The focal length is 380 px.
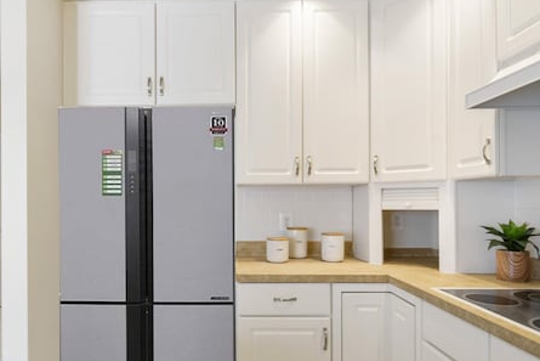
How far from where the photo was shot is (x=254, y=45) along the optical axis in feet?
7.25

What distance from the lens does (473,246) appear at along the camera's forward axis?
1928 mm

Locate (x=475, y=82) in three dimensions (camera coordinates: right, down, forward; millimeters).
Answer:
(887, -423, 1790)

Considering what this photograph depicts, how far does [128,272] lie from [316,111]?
1.35 metres

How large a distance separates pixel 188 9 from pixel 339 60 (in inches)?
35.6

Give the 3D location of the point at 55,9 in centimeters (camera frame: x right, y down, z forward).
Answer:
(-118, -94, 203)

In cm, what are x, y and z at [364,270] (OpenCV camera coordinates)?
(48, 47, 196)

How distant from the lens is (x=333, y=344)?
1821 millimetres

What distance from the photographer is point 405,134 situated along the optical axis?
2.09 meters

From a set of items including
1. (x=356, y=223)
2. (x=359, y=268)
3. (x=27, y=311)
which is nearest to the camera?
(x=27, y=311)

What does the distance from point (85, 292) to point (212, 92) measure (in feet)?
4.15

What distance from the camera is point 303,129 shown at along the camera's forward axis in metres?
2.22

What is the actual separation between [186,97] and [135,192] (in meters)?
0.68

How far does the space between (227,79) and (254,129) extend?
1.06ft

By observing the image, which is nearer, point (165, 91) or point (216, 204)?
point (216, 204)

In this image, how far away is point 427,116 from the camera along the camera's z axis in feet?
6.65

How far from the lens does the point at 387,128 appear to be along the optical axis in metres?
2.15

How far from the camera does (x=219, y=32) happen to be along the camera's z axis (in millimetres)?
2201

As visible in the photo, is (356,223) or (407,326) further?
(356,223)

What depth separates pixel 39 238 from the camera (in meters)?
1.78

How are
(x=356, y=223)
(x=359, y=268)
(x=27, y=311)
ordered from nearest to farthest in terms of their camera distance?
(x=27, y=311) < (x=359, y=268) < (x=356, y=223)

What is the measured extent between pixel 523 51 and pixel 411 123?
0.62 metres
